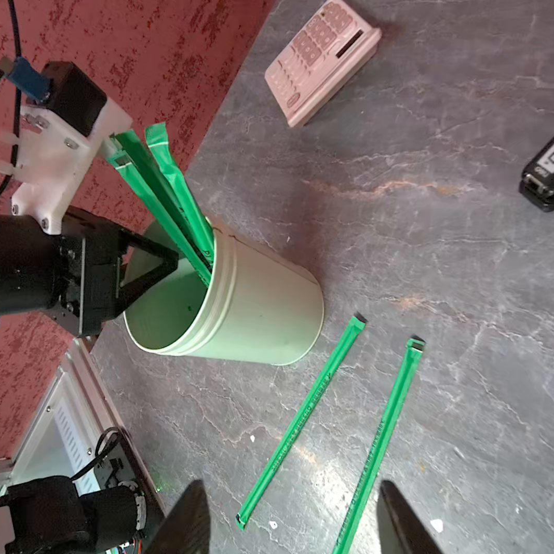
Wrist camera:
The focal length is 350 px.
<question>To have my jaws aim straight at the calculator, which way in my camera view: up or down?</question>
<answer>Up.</answer>
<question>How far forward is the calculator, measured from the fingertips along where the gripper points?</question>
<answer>~40.4cm.</answer>
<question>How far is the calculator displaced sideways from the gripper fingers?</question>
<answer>Right: 4.0cm.</answer>
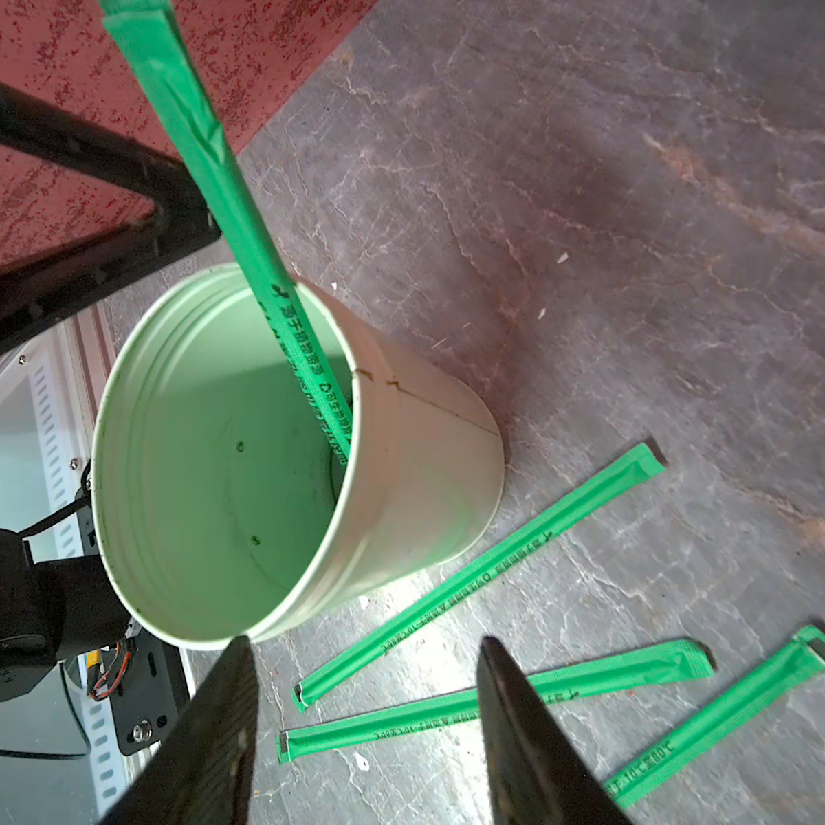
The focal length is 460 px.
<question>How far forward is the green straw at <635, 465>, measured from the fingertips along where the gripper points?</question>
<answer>~11.7cm.</answer>
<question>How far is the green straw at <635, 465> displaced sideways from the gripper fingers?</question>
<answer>Right: 12.1cm.</answer>
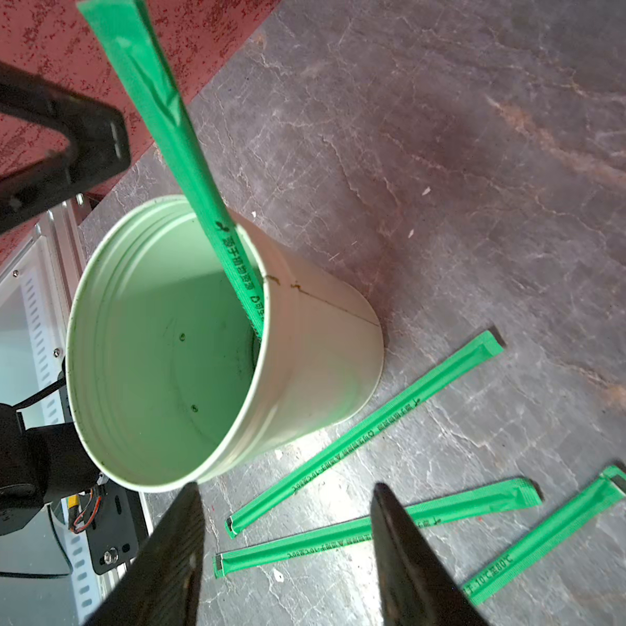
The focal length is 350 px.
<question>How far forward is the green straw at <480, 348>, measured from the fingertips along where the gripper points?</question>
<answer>~11.9cm.</answer>
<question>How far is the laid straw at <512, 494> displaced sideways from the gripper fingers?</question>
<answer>Right: 12.5cm.</answer>
